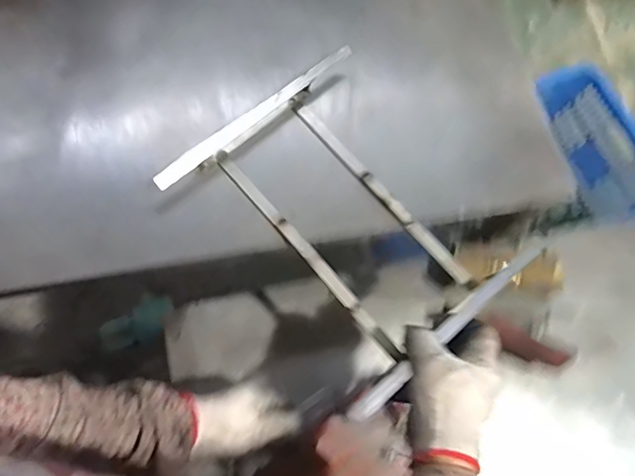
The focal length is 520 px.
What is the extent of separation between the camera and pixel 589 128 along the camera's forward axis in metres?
1.401

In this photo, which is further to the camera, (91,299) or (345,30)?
(91,299)

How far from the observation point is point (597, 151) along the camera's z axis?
54.58 inches

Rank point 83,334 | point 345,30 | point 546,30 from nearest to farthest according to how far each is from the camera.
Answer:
point 345,30, point 83,334, point 546,30

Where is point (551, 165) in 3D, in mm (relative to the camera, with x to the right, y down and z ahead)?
(231, -74, 552)

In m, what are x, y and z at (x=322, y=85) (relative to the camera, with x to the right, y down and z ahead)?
(0.003, -0.161, 0.548)

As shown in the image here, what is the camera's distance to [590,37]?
175.2 cm

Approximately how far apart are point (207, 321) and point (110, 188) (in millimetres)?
193

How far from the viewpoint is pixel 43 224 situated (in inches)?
18.22

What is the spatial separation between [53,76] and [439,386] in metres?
0.474

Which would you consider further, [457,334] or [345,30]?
[345,30]

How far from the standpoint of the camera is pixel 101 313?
120.5 cm

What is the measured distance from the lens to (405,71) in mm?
574

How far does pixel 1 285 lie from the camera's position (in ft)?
1.430

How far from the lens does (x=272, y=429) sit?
1.616ft

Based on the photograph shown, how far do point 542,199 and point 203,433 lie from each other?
1.294 ft

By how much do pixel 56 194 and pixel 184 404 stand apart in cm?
23.5

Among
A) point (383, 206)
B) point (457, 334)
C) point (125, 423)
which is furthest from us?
point (383, 206)

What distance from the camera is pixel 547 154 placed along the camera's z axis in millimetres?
555

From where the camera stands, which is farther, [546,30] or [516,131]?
[546,30]

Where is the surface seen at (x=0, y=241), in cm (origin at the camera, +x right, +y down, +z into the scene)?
(-29.6, 0.3, 45.1)

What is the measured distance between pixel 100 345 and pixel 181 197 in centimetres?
84.1

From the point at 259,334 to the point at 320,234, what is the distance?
0.165m
